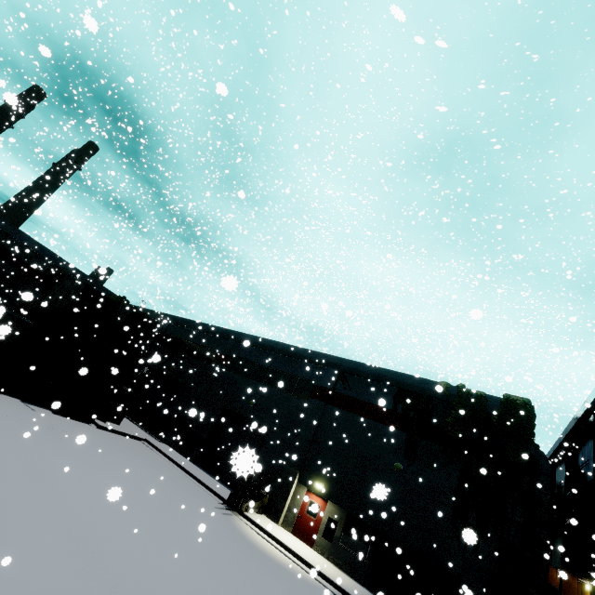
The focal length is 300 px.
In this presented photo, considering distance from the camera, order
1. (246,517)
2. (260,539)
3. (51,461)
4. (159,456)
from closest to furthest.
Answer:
(51,461), (260,539), (246,517), (159,456)

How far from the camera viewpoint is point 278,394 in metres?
22.7

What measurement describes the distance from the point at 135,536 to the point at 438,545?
13.4m

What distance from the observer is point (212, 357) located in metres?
28.4

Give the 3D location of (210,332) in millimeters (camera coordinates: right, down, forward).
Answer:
(-8807, 3532, 30141)

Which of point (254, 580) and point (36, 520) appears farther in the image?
point (254, 580)

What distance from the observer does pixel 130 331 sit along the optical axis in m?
25.7

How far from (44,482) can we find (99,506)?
6.39 feet

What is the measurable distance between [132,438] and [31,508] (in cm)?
1506

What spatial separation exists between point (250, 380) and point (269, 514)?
30.8 ft

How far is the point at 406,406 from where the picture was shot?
59.6ft

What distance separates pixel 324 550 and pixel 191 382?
673 inches

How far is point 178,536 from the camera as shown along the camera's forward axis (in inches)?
425

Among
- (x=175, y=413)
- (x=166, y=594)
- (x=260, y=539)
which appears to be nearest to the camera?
(x=166, y=594)

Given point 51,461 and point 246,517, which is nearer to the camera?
point 51,461

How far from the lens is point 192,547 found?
10562 mm

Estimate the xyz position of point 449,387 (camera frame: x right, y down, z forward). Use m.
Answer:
(8.99, 5.31, 17.59)

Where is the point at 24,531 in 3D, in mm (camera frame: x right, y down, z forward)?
(-6646, 5695, 7246)

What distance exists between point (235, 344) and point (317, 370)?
917 centimetres

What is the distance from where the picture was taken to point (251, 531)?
1512 cm

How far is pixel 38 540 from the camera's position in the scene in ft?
23.5

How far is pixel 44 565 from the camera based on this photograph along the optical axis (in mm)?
6500
